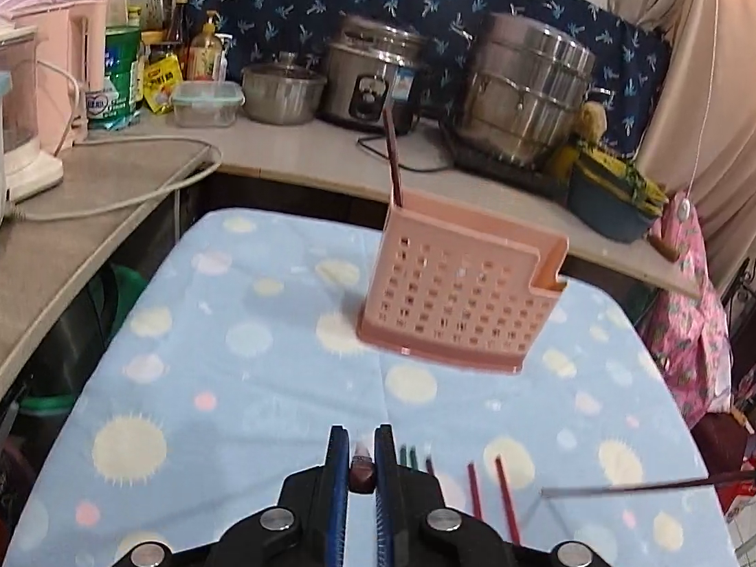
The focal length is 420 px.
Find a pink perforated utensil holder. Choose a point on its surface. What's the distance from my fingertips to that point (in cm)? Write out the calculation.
Where the fingertips would meet: pixel (360, 436), depth ≈ 13.1 cm
Pink perforated utensil holder: pixel (464, 288), depth ≈ 37.3 cm
Forward = object depth - fingertip depth = 37.3 - 13.1 = 24.2 cm
Right of the fingertips ≈ 9.4 cm
Down from the fingertips ≈ -6.9 cm
Straight-line distance = √(forward² + right² + down²) = √(24.2² + 9.4² + (-6.9)²) = 26.9 cm
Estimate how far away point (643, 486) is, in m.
0.342
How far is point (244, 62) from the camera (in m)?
1.037
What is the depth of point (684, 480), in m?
0.355
